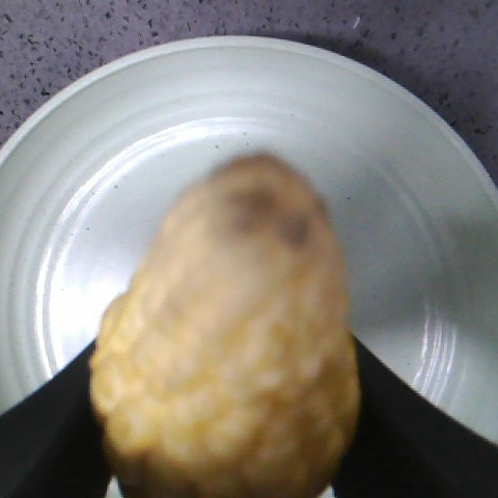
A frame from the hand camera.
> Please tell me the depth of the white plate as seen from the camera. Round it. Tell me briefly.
Looks like 19 centimeters.
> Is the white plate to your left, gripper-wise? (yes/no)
yes
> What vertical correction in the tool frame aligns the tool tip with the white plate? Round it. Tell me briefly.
Approximately 1 centimeter up.
